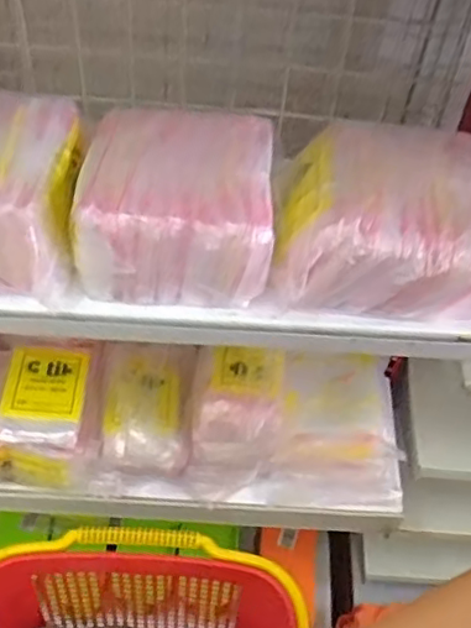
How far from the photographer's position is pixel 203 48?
1.052 meters

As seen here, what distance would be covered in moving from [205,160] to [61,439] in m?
0.362

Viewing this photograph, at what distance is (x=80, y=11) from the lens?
757mm

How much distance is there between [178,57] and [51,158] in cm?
47.3

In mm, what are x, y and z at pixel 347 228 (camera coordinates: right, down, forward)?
(91, -65, 618)

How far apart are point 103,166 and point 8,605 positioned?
0.406 metres

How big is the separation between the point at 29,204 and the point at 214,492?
45.4cm

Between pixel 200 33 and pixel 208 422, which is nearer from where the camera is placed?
pixel 208 422

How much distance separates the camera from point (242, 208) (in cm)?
61.2

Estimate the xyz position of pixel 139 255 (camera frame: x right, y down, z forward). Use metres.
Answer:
(-0.079, -0.044, 0.608)

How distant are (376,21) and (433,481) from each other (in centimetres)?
60.5

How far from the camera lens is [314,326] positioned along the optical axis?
655 millimetres

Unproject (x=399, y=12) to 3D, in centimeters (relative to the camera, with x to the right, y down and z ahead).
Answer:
(20.4, -36.2, 100.3)

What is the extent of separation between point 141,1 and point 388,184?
0.485 meters

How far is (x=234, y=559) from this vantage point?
588mm

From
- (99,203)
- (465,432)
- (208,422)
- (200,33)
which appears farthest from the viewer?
(200,33)

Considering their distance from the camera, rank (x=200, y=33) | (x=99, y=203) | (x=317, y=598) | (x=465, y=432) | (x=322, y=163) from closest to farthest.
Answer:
(x=99, y=203) < (x=322, y=163) < (x=465, y=432) < (x=200, y=33) < (x=317, y=598)

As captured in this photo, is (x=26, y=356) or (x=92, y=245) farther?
(x=26, y=356)

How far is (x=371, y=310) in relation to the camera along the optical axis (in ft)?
2.137

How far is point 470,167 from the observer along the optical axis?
65.5 cm

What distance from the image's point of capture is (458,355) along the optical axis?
2.195ft

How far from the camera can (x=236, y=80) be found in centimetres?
110.3

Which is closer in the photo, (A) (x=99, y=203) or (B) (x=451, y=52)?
(A) (x=99, y=203)
